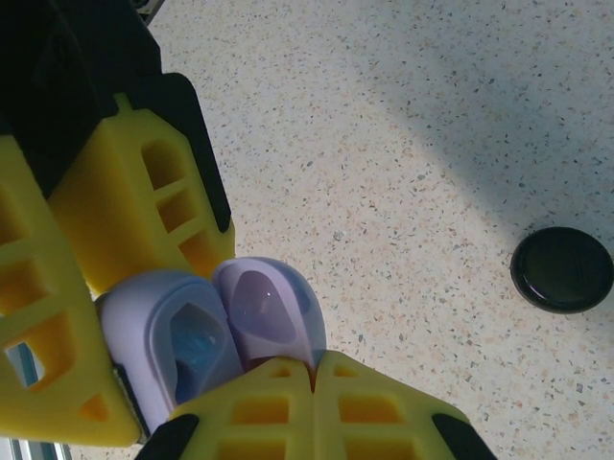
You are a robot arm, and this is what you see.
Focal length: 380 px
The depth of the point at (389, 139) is 28 cm.
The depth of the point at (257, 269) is 8 cm.
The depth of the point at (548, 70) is 25 cm.
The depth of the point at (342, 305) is 26 cm.
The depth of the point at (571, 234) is 21 cm.
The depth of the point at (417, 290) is 24 cm.
